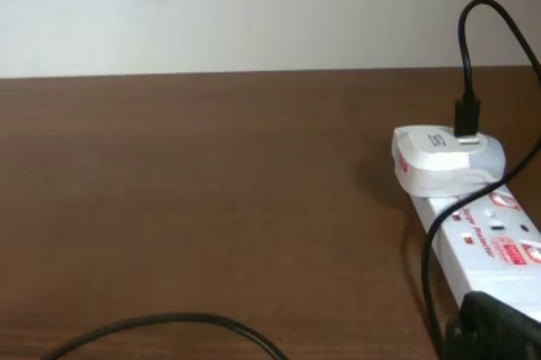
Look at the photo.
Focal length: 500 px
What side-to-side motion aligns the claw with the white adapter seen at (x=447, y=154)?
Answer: 0.156 m right
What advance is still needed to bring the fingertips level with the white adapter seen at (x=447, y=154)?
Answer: Roughly 0.234 m
